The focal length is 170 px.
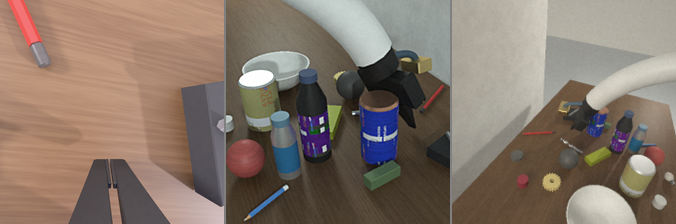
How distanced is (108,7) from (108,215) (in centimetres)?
11.9

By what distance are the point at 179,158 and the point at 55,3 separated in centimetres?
13.7

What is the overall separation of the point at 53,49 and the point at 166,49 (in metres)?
0.080

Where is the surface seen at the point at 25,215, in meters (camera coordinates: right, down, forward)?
(-0.053, 0.063, 0.100)

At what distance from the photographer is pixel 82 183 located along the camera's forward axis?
11.1 centimetres

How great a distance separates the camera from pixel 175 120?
133 mm

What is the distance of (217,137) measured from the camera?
0.382 ft

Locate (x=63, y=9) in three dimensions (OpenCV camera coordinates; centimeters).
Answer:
(-3.1, -6.4, 10.5)

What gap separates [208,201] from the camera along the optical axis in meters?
0.145

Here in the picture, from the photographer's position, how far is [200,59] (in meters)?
0.139

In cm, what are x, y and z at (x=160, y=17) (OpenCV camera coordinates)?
(3.4, -6.8, 12.7)

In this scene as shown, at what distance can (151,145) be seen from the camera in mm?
127

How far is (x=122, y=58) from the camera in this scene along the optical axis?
11.8cm

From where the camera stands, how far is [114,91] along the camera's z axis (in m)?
0.117

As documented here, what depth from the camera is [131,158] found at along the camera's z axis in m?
0.122

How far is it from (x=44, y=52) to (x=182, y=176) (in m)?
0.130
